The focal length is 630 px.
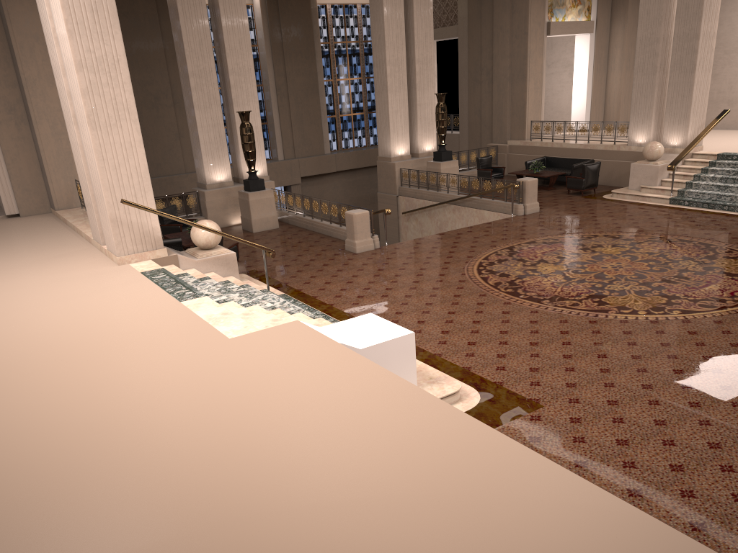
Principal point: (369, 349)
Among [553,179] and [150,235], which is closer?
[150,235]

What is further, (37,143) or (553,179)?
(553,179)

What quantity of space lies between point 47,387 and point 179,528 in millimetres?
2664

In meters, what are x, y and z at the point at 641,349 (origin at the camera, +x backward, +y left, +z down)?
(-7.72, -3.31, 0.00)

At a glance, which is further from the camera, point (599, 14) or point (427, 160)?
point (599, 14)

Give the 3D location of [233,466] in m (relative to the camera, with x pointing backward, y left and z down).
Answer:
(-4.15, 0.88, 0.77)

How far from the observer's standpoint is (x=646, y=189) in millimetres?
16084

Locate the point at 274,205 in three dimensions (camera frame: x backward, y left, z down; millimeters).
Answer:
(-15715, 2328, -3561)

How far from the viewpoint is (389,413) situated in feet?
15.3

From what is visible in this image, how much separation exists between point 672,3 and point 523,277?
10.3 m

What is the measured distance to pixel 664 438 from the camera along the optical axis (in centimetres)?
587

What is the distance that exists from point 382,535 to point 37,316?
5781 millimetres

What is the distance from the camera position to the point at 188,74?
15.2m

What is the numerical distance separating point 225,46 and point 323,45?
10.1 m

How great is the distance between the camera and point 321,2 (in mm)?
23912

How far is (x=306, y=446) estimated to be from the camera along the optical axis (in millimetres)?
4327

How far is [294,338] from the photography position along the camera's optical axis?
6.21m

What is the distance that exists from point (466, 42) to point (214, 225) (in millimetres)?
15584

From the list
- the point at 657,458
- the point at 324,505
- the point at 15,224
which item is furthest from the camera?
the point at 15,224

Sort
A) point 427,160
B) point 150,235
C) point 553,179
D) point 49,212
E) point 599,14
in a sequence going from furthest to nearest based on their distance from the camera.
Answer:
point 599,14 → point 427,160 → point 553,179 → point 49,212 → point 150,235

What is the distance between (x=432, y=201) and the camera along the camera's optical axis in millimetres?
17875

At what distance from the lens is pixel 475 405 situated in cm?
671

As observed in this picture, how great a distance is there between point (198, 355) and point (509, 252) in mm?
7918
